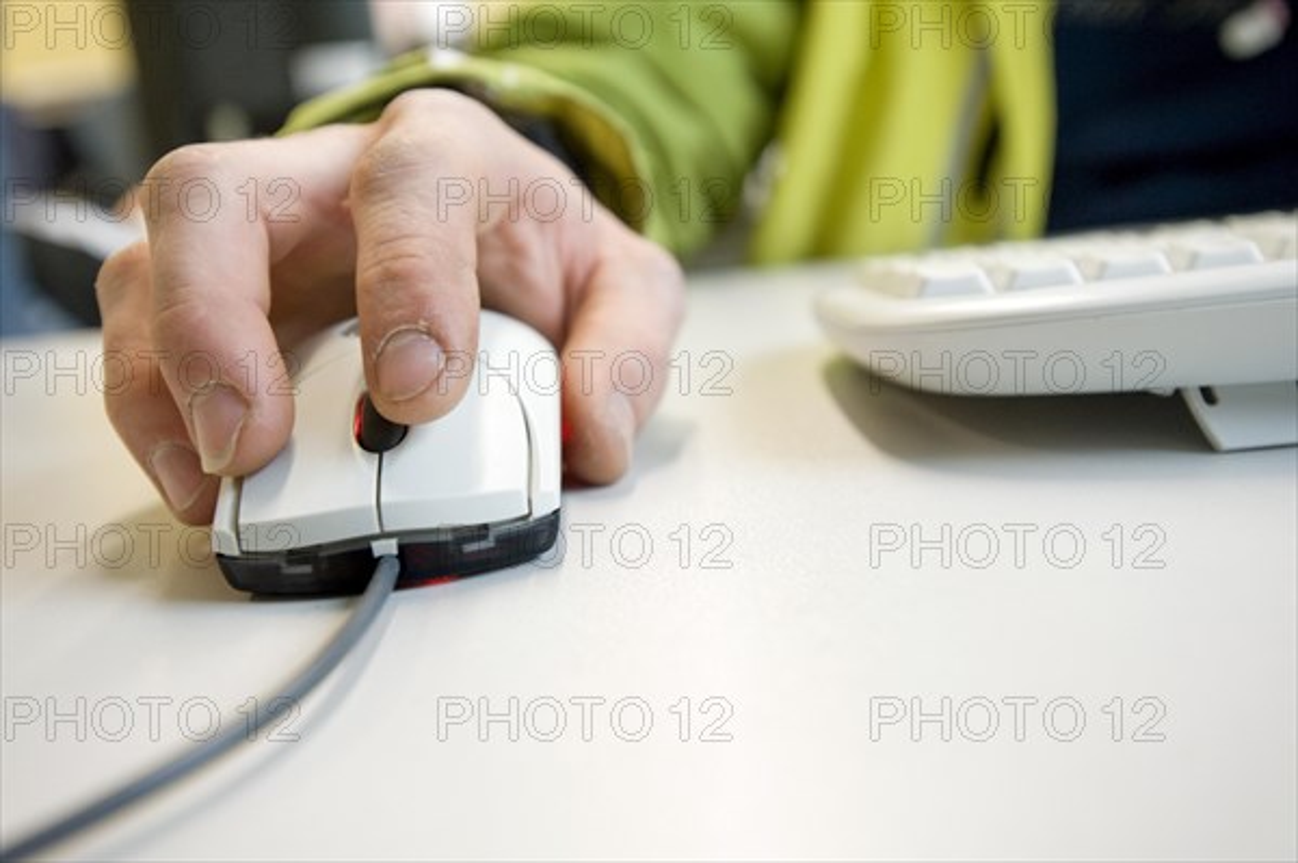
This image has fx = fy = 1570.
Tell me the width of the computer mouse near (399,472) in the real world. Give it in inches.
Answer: 2.6 in.
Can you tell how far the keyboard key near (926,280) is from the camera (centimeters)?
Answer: 33.4 cm.
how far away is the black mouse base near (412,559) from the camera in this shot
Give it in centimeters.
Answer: 28.0 cm.
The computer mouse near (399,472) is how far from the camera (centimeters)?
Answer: 28.0 cm.
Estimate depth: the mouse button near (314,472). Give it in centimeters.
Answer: 28.2 cm.
